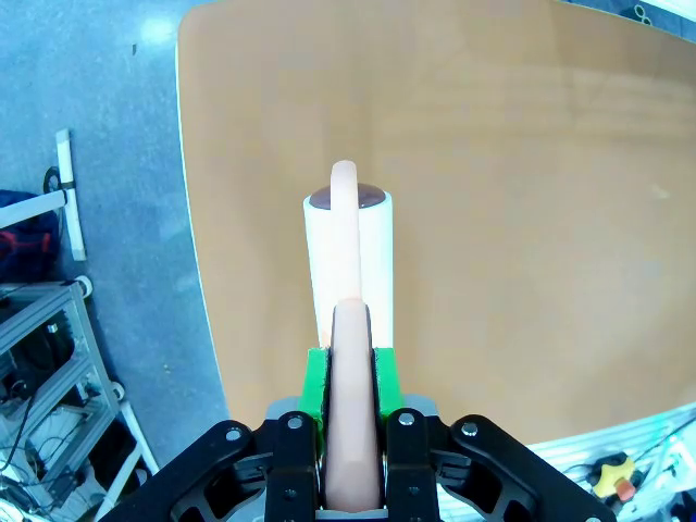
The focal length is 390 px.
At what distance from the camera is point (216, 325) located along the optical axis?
45.7 centimetres

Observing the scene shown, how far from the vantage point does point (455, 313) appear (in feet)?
1.452

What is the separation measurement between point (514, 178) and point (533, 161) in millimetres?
30

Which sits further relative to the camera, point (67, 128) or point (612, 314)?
point (67, 128)

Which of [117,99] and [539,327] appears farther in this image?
[117,99]

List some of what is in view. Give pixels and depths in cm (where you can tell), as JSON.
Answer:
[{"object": "roller", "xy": [376, 261]}, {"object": "table", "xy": [511, 218], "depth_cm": 40.6}]

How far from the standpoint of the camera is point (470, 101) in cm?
37.0

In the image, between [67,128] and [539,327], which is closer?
[539,327]

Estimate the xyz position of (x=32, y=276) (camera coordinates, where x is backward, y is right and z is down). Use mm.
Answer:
(-1212, -1253, 39)

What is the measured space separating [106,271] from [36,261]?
32.2cm

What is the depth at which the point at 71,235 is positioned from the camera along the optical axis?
126.9cm

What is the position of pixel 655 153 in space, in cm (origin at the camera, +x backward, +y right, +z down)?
(-37.1, 38.4, -14.1)

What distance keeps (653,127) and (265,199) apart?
1.566 ft

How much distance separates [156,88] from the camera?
1.112 meters

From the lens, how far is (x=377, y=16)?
13.60 inches

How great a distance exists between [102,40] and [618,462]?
6.341 feet

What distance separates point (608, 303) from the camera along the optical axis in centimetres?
43.4

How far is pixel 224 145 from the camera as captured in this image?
0.391m
